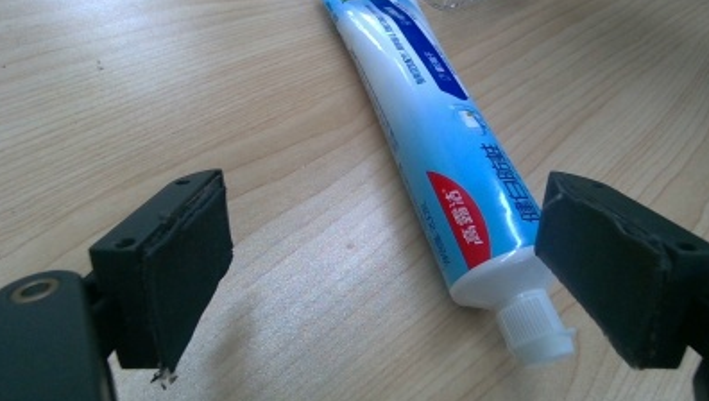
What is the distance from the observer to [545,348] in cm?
10.6

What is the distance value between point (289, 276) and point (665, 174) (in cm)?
18.8

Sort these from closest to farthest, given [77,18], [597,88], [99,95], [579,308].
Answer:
1. [579,308]
2. [99,95]
3. [77,18]
4. [597,88]

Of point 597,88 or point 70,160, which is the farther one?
point 597,88

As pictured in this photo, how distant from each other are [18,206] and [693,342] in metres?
0.19

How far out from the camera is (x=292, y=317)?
0.13 metres

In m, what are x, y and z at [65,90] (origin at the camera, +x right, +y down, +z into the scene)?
(-0.122, -0.046, 0.163)

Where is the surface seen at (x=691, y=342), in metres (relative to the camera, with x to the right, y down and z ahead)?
(0.056, 0.024, 0.064)

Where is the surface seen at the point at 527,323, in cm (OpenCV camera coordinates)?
(4.9, 3.5, 10.9)

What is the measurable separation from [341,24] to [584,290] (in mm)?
165

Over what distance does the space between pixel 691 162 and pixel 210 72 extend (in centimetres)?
24.6

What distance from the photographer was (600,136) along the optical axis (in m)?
0.20

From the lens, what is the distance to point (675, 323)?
64 millimetres

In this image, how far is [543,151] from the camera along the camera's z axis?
0.18 metres

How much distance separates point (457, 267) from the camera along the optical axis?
11.8 centimetres

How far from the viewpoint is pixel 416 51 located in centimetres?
16.4

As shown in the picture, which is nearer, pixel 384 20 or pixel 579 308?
pixel 579 308

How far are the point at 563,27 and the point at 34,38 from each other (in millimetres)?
295

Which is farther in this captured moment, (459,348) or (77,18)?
(77,18)

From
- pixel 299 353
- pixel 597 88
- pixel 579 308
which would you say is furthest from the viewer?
pixel 597 88

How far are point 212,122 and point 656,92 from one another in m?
0.25

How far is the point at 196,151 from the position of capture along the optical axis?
0.16 m

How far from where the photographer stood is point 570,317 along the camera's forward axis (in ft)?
0.46
